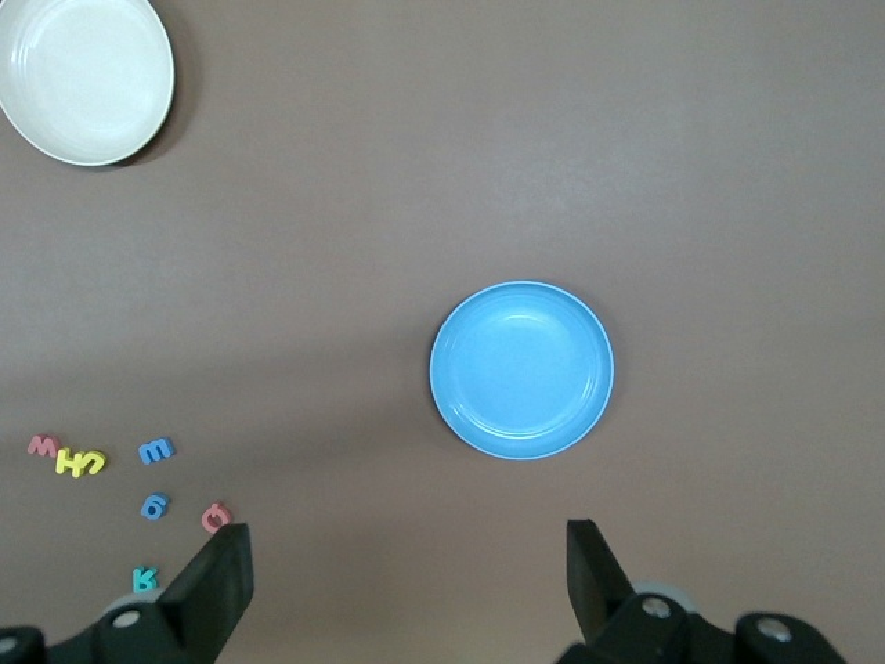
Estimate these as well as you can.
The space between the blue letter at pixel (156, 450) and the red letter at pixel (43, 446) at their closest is 3.9 in.
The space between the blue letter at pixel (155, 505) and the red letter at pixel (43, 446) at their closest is 4.6 in.
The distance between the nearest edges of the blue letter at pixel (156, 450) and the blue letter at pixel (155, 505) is 1.6 in.
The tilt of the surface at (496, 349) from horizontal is 1°.
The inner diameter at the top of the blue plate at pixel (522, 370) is 7.3 in.
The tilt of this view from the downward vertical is 9°.
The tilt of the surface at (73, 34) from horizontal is 1°.
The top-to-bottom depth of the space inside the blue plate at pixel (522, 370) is 0.8 in.
